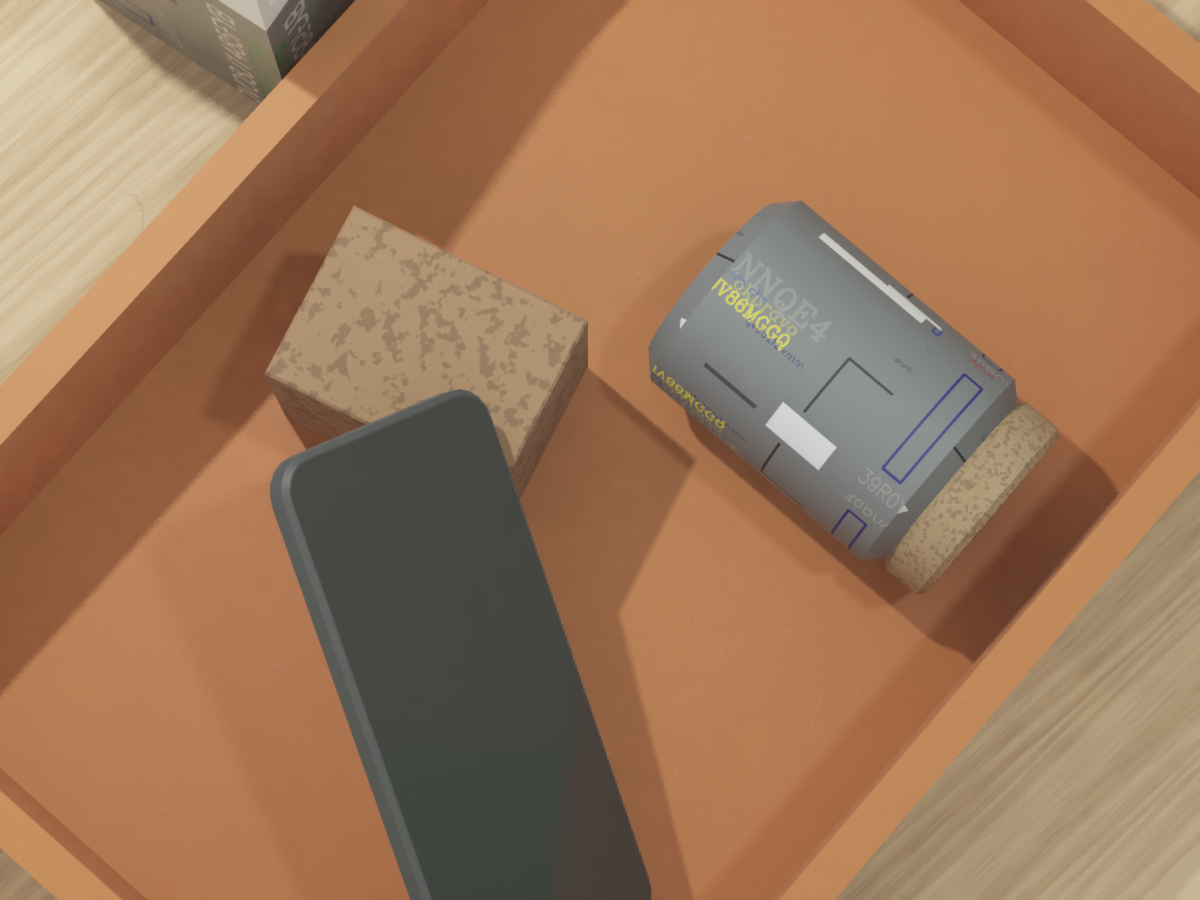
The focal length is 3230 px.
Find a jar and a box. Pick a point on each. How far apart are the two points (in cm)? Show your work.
Jar: pixel (848, 393), depth ≈ 88.2 cm
Box: pixel (425, 342), depth ≈ 88.4 cm
Difference in the image plane ≈ 11.7 cm
Depth difference = 88.4 - 88.2 = 0.2 cm
Distance = sqrt(difference in the image plane^2 + depth difference^2) = sqrt(11.7^2 + 0.2^2) = 11.7 cm
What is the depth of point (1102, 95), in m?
0.95
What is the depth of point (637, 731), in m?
0.93
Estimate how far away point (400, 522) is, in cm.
84.4
